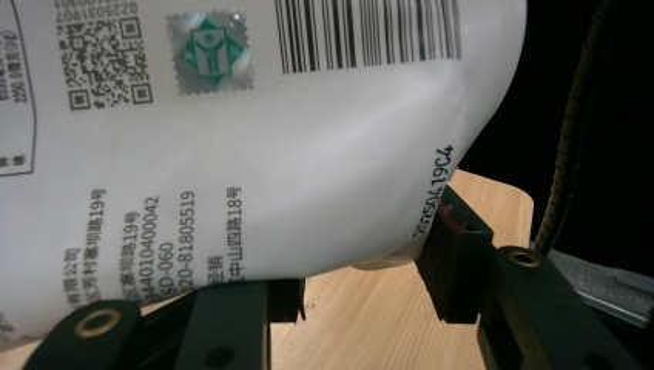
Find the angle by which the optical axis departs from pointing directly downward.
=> around 57 degrees
